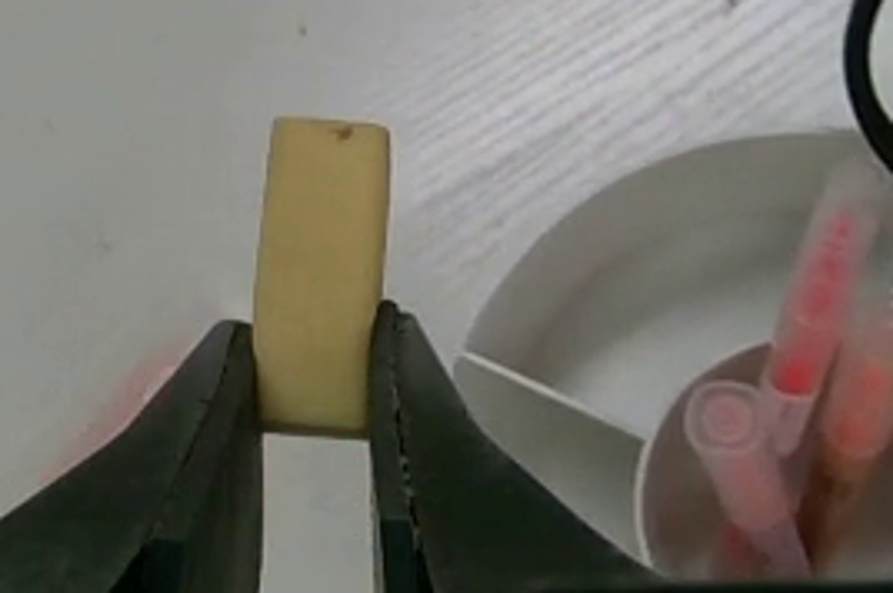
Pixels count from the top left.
Based on the photo, the length of the small yellow block is estimated at 3 centimetres.
